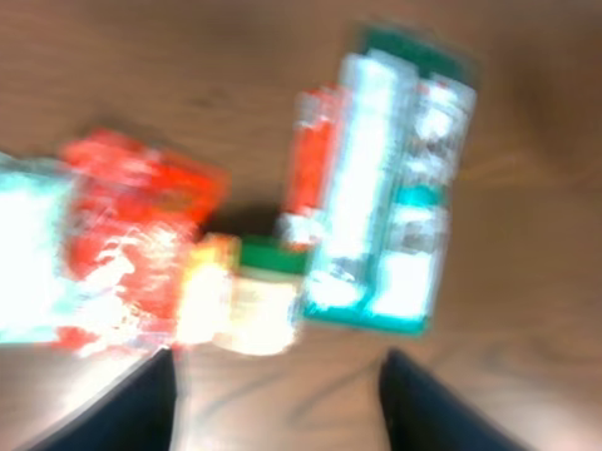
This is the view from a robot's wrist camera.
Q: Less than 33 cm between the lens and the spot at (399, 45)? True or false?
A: false
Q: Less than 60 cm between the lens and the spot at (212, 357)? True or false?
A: true
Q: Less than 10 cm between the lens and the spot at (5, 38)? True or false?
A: false
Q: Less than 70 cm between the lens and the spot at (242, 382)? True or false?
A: true
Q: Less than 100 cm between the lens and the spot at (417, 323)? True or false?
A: true
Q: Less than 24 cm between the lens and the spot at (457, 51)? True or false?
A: false
